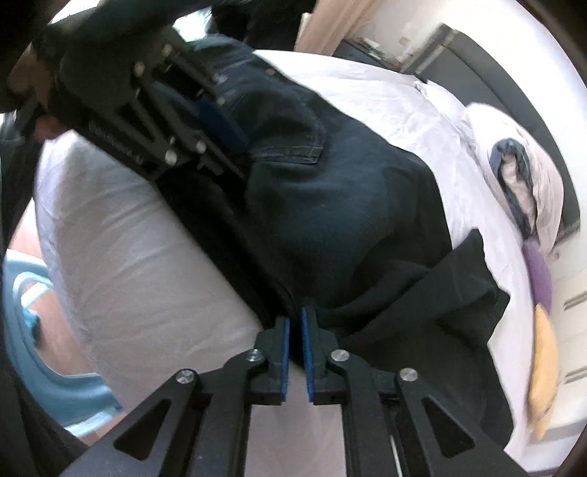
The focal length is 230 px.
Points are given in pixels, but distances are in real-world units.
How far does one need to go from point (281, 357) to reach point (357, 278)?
0.083 m

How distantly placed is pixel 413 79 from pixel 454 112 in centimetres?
41.6

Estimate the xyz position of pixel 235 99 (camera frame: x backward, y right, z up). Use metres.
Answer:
(-0.152, -0.047, 0.128)

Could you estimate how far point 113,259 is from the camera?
0.108 meters

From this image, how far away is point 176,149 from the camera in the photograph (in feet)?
0.278

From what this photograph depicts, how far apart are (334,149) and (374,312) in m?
0.146

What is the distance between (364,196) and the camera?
158 mm

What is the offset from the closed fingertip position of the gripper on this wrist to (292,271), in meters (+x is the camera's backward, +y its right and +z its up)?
(-0.005, -0.001, 0.025)

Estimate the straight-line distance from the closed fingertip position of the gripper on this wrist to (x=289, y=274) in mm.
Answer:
24

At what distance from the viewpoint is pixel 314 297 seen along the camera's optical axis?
13.3 centimetres

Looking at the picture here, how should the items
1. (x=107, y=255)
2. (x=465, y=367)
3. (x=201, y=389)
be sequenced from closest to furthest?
(x=201, y=389) < (x=107, y=255) < (x=465, y=367)

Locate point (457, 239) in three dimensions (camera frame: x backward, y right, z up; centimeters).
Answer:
(-29.7, 27.0, 2.2)

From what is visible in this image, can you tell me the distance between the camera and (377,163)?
0.604 ft

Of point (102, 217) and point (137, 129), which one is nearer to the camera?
point (137, 129)

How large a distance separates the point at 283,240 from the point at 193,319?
0.236 feet

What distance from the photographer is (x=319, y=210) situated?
14.9 centimetres

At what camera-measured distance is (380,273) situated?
150 mm

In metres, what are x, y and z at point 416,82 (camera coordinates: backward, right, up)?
(-0.908, 0.747, 1.021)

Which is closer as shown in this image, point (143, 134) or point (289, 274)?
point (143, 134)

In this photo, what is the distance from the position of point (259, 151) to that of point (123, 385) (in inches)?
7.30

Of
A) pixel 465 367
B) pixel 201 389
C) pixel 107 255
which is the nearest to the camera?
pixel 201 389

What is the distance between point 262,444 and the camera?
10.6 cm

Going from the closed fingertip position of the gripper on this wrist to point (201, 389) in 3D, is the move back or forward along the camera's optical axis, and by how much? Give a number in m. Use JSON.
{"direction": "back", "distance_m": 0.069}

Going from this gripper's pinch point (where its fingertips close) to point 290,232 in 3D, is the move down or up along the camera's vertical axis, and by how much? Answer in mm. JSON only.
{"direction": "up", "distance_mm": 49}

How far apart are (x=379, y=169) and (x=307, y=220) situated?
0.093 meters

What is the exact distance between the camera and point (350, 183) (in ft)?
0.543
